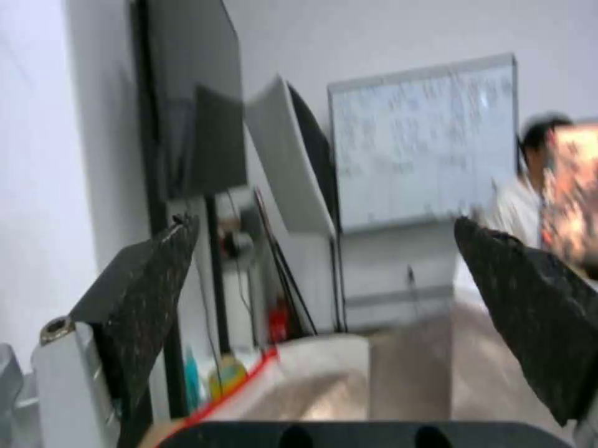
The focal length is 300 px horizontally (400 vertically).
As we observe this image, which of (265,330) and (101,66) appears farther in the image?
(265,330)

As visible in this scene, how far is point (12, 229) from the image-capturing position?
698mm

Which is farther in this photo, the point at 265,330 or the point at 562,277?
the point at 265,330

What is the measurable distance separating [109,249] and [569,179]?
1.491 m

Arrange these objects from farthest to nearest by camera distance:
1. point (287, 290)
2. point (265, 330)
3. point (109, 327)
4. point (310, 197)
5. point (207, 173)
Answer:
point (287, 290) → point (265, 330) → point (310, 197) → point (207, 173) → point (109, 327)

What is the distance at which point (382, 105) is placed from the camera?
2629 mm

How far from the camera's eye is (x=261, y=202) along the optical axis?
9.116 ft

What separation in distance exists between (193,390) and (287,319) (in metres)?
1.877

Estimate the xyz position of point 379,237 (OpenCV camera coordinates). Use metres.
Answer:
(0.745, 0.097, 2.897)

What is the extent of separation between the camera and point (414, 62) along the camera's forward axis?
105.39 inches

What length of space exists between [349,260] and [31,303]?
8.100ft

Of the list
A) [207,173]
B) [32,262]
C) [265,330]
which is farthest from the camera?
[265,330]

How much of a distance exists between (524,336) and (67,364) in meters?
0.116

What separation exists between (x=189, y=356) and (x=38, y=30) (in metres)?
0.768

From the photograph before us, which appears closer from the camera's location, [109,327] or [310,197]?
[109,327]

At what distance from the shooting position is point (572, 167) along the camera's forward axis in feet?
3.556

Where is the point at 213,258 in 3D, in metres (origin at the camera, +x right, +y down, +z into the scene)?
(-0.393, 0.117, 1.358)

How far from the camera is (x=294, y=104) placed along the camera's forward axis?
1551 mm

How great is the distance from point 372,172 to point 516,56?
4.848ft

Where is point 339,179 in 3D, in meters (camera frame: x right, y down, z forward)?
(0.344, -0.296, 2.697)

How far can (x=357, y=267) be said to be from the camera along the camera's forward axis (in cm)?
292.7

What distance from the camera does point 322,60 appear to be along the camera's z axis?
8.900ft

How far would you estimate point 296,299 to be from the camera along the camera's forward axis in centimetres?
292.8
